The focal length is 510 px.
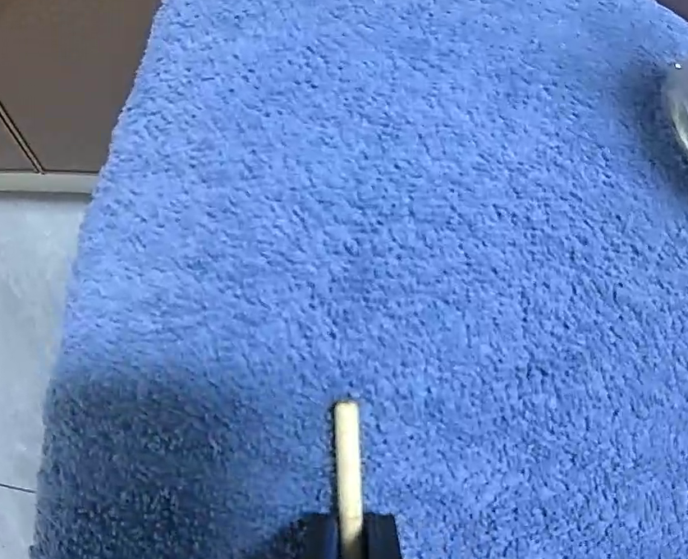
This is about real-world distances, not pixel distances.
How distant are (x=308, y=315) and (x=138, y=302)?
0.04 metres

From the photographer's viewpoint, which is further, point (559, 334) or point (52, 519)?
point (559, 334)

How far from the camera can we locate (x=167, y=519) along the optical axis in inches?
4.08

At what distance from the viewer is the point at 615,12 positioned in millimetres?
196

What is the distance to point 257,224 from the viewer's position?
13.0cm

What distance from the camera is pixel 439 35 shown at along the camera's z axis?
0.16 m

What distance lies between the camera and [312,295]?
126 millimetres

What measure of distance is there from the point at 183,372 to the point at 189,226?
38 mm

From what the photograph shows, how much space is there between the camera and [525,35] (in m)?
0.17

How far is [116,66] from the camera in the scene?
0.35 meters

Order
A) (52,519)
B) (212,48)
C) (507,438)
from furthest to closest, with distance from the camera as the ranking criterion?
(212,48)
(507,438)
(52,519)

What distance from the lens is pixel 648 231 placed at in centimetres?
15.5

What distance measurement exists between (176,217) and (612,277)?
131 millimetres

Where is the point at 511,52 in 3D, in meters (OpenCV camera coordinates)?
(0.060, -0.088, 0.168)

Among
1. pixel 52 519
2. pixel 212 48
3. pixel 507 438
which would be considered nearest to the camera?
pixel 52 519

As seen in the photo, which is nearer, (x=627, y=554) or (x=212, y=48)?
(x=627, y=554)

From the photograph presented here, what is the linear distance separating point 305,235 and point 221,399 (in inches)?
1.84

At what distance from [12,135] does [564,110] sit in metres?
0.51

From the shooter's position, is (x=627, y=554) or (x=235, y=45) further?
(x=235, y=45)

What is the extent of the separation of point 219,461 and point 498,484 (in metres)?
0.07

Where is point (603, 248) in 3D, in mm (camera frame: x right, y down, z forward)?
(83, -14, 148)

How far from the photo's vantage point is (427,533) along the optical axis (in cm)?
11.2

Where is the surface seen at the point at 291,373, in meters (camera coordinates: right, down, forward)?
(-0.013, 0.022, 0.119)
